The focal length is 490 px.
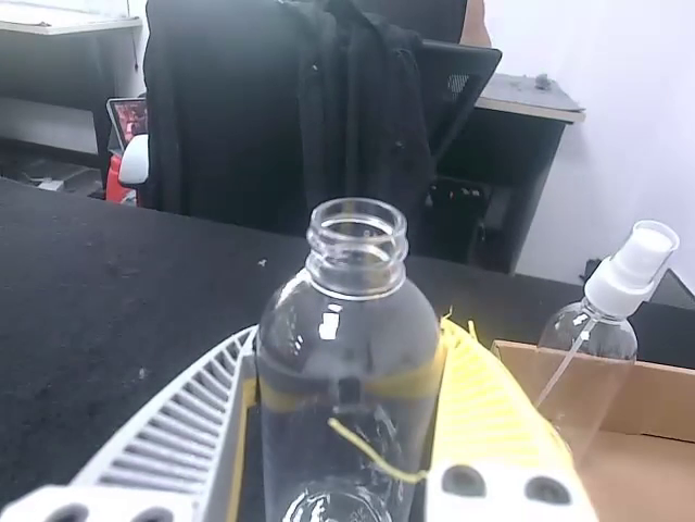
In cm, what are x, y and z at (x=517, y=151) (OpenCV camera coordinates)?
(61.6, -34.8, 167.4)

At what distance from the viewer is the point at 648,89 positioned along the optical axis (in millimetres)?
1529

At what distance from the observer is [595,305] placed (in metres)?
0.22

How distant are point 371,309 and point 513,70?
2058 mm

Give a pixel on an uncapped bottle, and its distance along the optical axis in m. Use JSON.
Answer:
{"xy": [349, 327], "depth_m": 0.103}

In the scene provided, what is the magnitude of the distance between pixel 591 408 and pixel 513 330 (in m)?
0.18

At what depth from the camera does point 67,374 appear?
0.30 metres

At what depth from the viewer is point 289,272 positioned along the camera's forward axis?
17.18 inches

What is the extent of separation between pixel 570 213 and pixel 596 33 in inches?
23.75

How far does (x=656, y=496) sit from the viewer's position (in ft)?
0.88

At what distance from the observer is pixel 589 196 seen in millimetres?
1714

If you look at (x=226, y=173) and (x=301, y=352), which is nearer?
(x=301, y=352)

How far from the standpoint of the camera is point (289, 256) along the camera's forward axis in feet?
1.52

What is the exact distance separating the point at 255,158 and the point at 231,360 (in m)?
0.58

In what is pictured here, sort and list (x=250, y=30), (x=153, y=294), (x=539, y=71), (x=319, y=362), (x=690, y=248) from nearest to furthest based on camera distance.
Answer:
(x=319, y=362) < (x=153, y=294) < (x=250, y=30) < (x=690, y=248) < (x=539, y=71)

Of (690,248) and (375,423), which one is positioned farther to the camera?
(690,248)

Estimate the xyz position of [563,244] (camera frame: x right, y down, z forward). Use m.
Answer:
(0.832, -0.039, 1.810)

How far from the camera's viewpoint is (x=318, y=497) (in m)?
0.12
